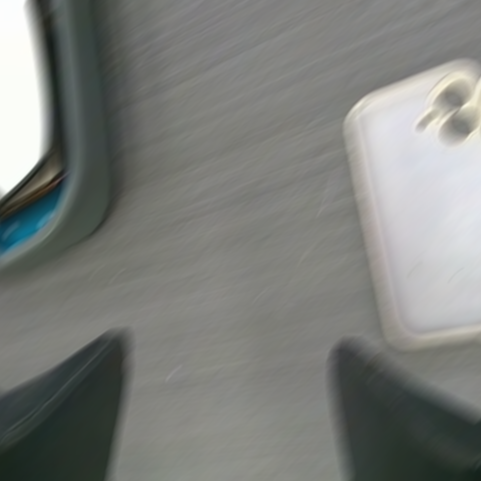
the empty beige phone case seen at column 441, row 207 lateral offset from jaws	right 11.8 cm
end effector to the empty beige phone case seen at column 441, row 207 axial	14.6 cm
